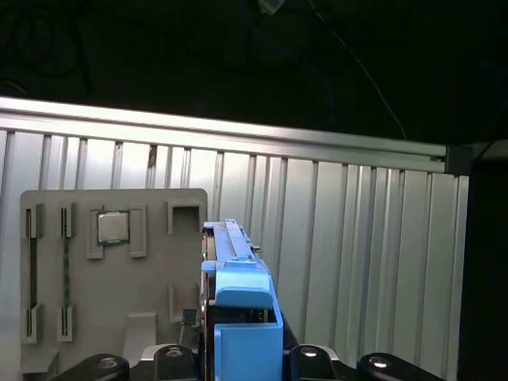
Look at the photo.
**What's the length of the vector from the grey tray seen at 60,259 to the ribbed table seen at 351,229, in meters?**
About 0.35 meters

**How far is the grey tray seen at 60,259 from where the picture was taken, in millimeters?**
About 421 millimeters

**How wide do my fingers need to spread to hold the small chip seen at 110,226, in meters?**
About 0.03 meters

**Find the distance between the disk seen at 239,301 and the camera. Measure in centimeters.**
About 12 centimeters

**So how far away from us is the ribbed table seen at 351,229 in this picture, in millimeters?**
About 483 millimeters

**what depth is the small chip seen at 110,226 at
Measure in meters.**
About 0.42 meters

